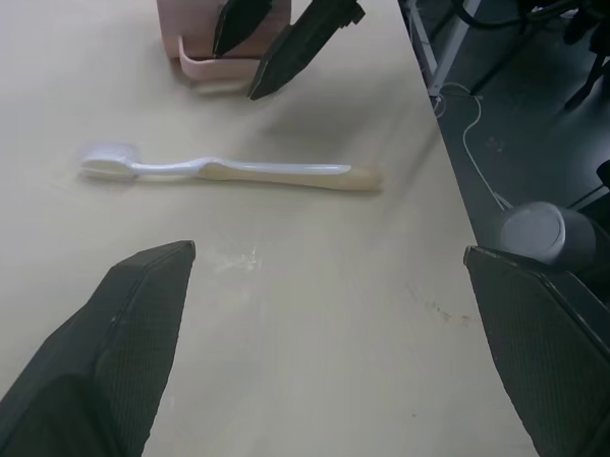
the surface at (310, 205) observed depth:
10.0 inches
depth reading for the surface at (397, 157):
11.4 inches
line length the surface at (310, 205) to the surface at (397, 157):
3.2 inches
the surface at (399, 34)/the surface at (563, 217) closer to camera:
the surface at (563, 217)
the surface at (351, 127)–the surface at (464, 226) distance:
4.3 inches
